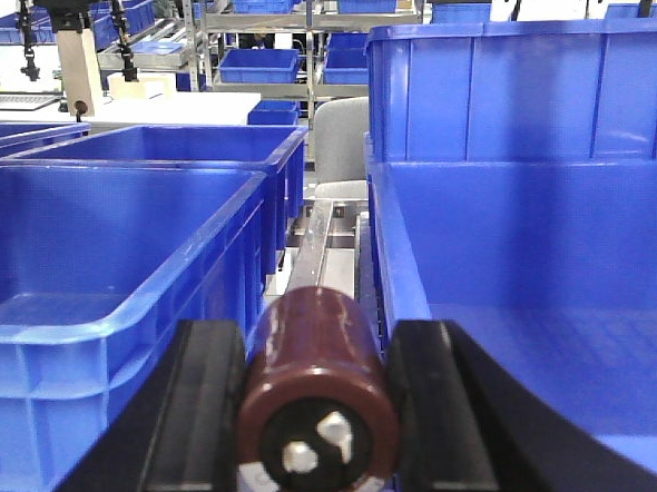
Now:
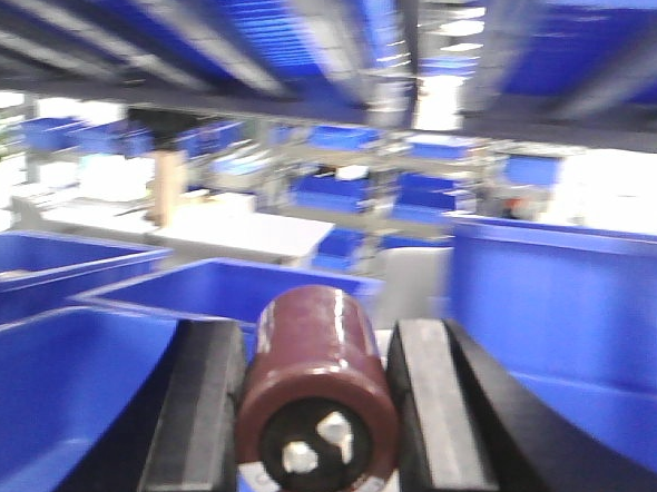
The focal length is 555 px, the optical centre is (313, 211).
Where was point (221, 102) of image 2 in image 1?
out of view
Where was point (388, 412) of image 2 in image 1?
on the gripper
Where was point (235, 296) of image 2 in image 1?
[170, 159]
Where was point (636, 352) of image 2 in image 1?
[543, 129]
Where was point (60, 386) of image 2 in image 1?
[1, 244]
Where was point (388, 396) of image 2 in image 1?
on the gripper
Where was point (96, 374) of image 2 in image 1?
[36, 228]
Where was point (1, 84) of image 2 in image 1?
out of view
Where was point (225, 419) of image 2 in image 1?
on the gripper
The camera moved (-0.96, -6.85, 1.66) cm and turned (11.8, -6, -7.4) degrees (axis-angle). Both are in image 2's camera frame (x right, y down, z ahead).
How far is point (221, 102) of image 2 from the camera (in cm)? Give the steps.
In image 1: out of view, so can't triangulate
Depth by eye ≈ 101.6 cm
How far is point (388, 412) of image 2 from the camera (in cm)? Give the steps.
In image 1: it moves with the camera, so can't triangulate
Depth by eye ≈ 10.1 cm
